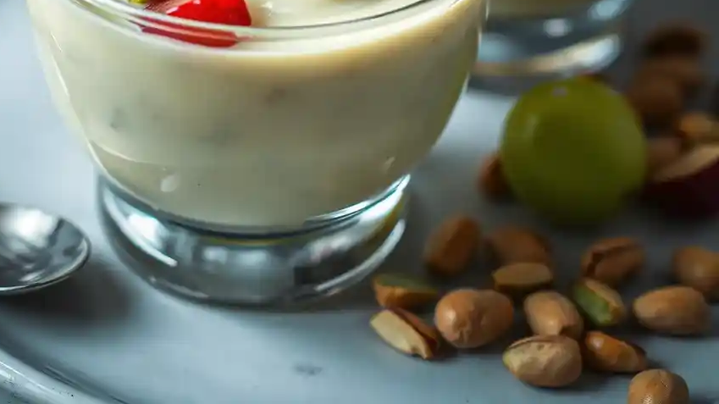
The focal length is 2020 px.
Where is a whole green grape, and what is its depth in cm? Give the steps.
Pixel: (572, 150)
Edges: (521, 98), (622, 200)
Span in pixels = √((622 − 521)² + (200 − 98)²) = 144 px
Real span ≈ 2.6 cm
Depth = focal length × real span / span in pixels = 2020 × 2.6 / 144 = 36.5 cm
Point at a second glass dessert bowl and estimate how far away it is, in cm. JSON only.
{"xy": [259, 34], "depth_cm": 30.2}
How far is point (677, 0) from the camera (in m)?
0.44
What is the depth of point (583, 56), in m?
0.42
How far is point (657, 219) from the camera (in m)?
0.36
